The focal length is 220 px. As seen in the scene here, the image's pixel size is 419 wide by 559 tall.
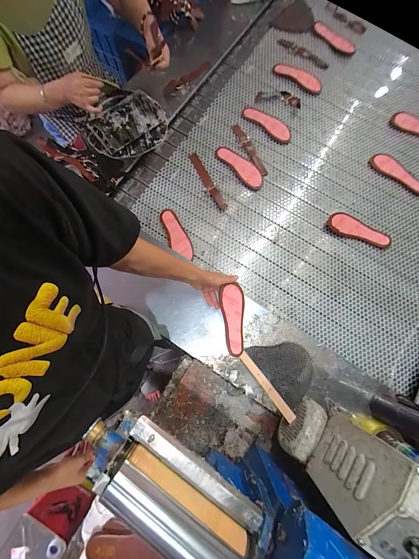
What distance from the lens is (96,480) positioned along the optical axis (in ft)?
1.23

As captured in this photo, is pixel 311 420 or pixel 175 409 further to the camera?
pixel 175 409

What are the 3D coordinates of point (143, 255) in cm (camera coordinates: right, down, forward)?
(-13.9, -5.0, 46.6)

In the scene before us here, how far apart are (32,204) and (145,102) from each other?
2.618ft

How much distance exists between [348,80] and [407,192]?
0.54 m

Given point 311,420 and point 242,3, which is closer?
point 311,420

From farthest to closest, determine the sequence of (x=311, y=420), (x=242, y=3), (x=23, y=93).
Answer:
(x=242, y=3), (x=23, y=93), (x=311, y=420)

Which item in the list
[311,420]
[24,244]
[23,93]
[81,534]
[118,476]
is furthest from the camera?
[23,93]

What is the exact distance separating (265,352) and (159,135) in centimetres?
78.4

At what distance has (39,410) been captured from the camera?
0.24 meters

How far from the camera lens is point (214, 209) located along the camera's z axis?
80.0cm

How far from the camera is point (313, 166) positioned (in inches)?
32.73

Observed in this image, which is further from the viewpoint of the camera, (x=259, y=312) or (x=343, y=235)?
(x=343, y=235)

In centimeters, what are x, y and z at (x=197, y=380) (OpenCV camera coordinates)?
(-3.6, 29.4, 64.5)

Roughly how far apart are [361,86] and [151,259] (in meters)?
1.17

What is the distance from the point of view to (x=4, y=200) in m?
0.16

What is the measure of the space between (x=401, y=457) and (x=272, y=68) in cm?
128.1

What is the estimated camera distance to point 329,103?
880mm

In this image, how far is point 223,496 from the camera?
383 mm

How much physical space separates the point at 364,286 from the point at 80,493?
165.4 centimetres

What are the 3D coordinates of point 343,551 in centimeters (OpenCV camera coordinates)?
(19.4, 39.5, 32.0)

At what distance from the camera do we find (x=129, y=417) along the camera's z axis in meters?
0.41

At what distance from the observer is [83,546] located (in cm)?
56.0
